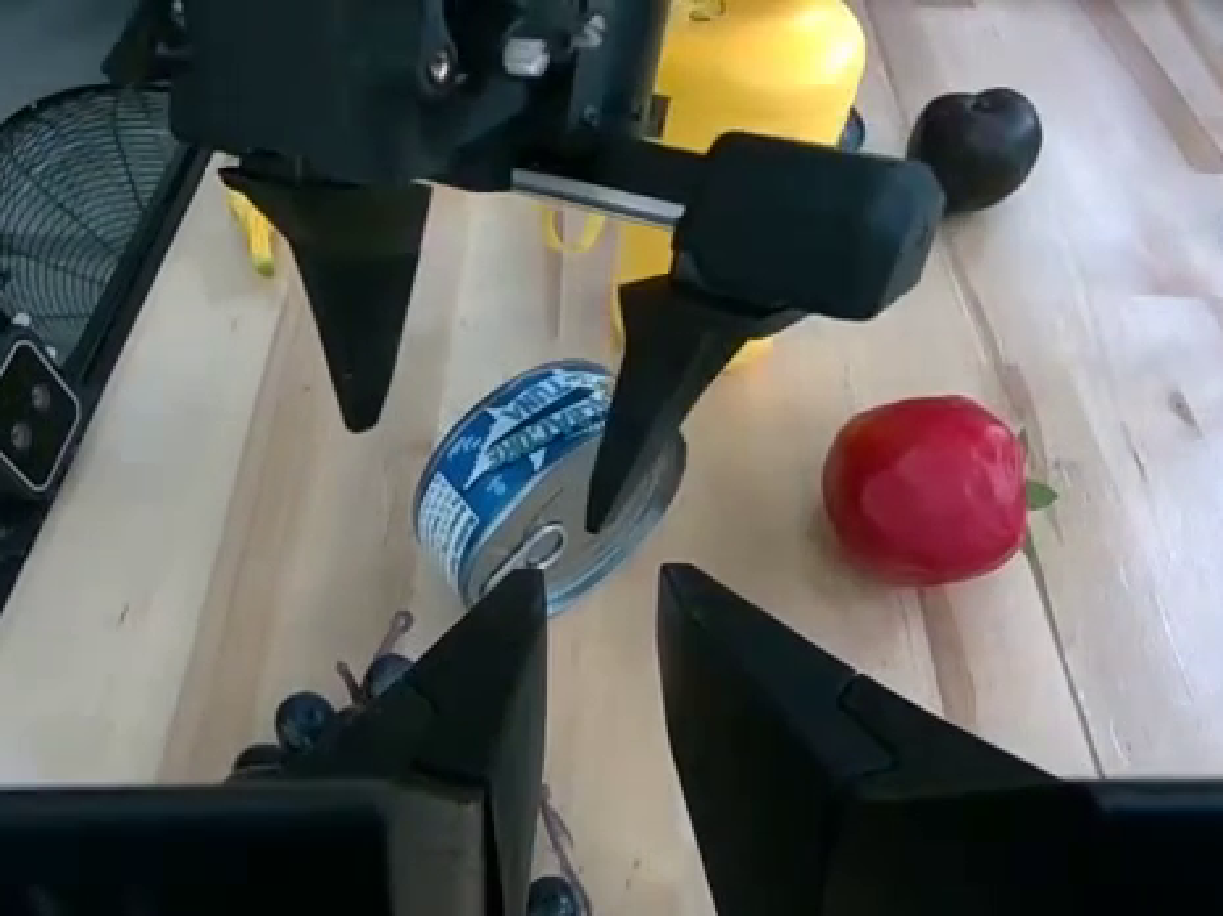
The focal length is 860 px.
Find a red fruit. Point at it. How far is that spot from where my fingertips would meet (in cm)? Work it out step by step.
Where the fingertips would meet: pixel (622, 615), depth ≈ 10.9 cm
Red fruit: pixel (924, 472), depth ≈ 26.2 cm
Forward = object depth - fingertip depth = 26.2 - 10.9 = 15.3 cm
Right of the fingertips ≈ 10.8 cm
Down from the fingertips ≈ -1.7 cm
Distance = √(forward² + right² + down²) = √(15.3² + 10.8² + (-1.7)²) = 18.8 cm
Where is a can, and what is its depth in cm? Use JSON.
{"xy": [503, 483], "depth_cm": 23.4}
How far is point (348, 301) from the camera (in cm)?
23.8
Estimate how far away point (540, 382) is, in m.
0.25
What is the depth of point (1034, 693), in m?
0.28
